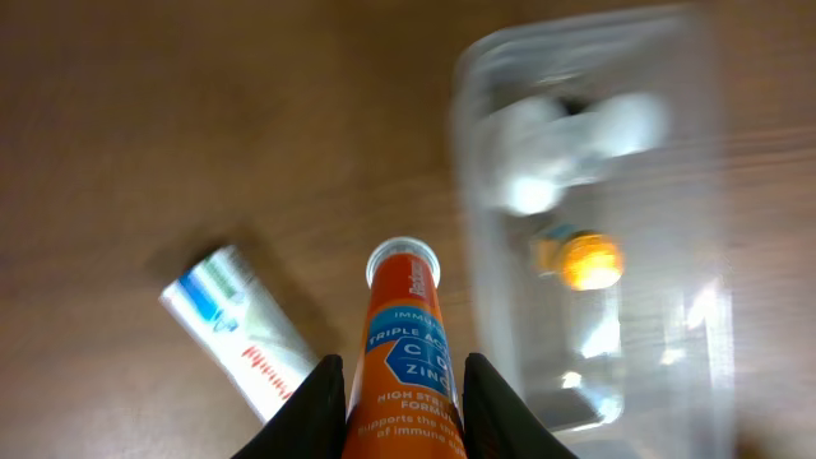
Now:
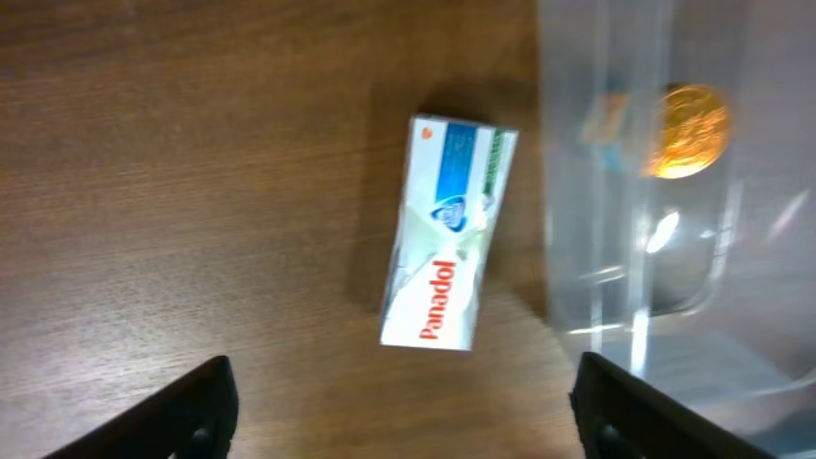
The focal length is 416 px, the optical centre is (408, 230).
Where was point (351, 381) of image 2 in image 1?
out of view
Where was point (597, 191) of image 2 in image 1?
[521, 339]
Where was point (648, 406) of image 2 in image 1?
on the gripper
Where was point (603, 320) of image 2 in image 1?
hidden
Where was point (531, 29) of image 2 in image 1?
[464, 242]
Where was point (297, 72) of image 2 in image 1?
[315, 275]
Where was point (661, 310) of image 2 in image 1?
[583, 421]
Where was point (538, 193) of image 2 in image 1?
[480, 342]
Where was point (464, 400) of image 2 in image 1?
out of view
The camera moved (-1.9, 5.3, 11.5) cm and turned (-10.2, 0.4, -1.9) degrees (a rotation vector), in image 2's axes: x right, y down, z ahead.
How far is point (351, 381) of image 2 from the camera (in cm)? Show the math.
Same point in image 1: out of view, so can't triangulate
Depth by eye ≈ 26.2 cm
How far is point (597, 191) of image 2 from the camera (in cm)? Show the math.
Same point in image 1: (521, 339)
Lens distortion: small
Corrected for the turn = (521, 339) rotated by (10.2, -0.4, 1.9) degrees = (512, 266)
Shift in x = 512 − 597 = -85 px
Pixels from centre = 512 − 408 = 104 px
Depth = (focal length × move right − pixels from centre × move ahead) ÷ shift = (416 × (-1.9) − 104 × 11.5) ÷ (-85) = (-790.4 − 1196) ÷ (-85) = -1986.4 ÷ (-85) = 23.4 cm
